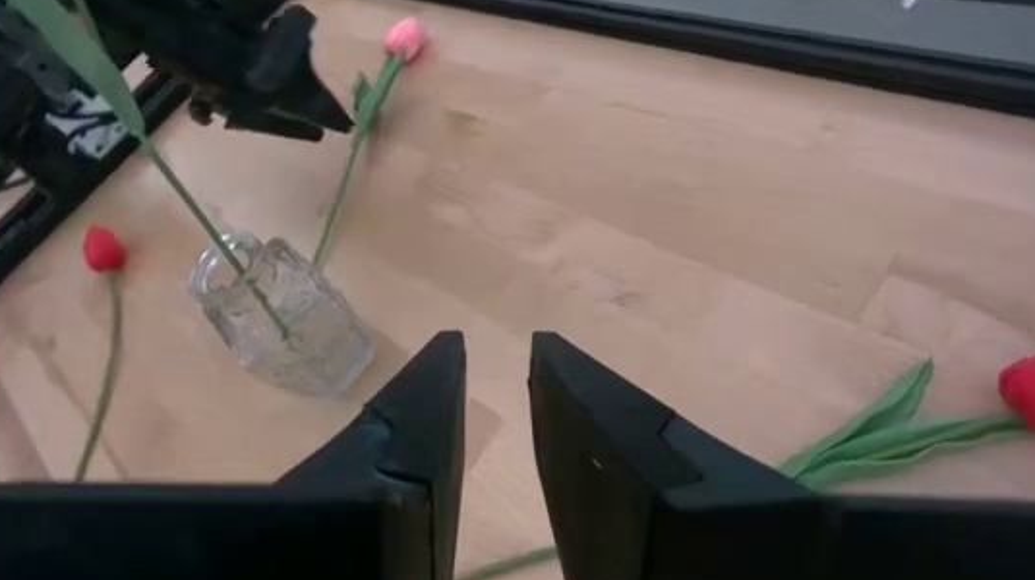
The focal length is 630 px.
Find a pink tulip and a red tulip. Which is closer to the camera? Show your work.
Pink tulip: pixel (407, 35), depth ≈ 58.0 cm
Red tulip: pixel (1026, 395), depth ≈ 25.8 cm
Comparison: 25.8 < 58.0
Closer: red tulip
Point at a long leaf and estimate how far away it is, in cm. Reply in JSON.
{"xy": [892, 408], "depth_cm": 28.4}
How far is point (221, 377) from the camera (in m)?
0.463
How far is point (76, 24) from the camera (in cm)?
27.6
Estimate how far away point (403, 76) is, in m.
0.582
